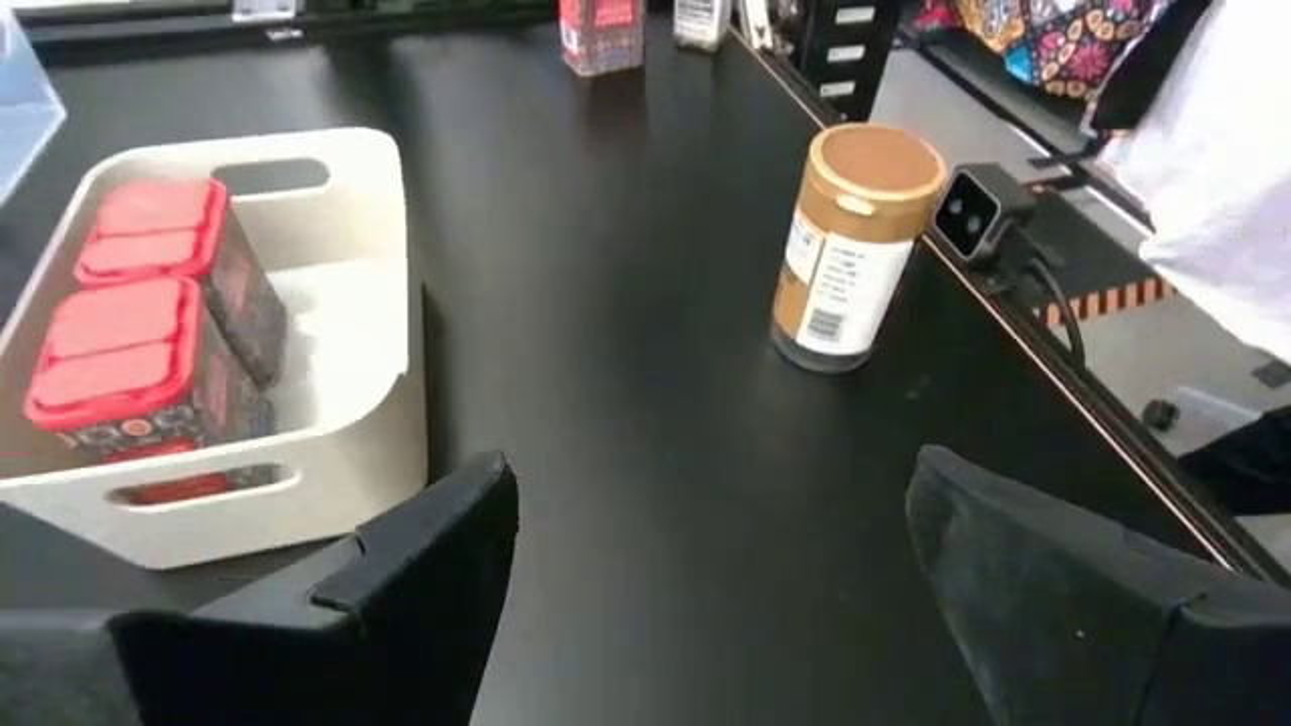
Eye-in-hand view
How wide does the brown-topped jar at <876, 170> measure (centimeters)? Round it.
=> 5 centimeters
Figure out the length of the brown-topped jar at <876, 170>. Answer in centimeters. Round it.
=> 12 centimeters
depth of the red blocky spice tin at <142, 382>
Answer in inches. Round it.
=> 9 inches
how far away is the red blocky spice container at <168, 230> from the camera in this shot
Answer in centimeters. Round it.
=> 27 centimeters
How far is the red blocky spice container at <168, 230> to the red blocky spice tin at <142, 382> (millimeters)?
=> 86 millimeters
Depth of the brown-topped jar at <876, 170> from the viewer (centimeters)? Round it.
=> 27 centimeters
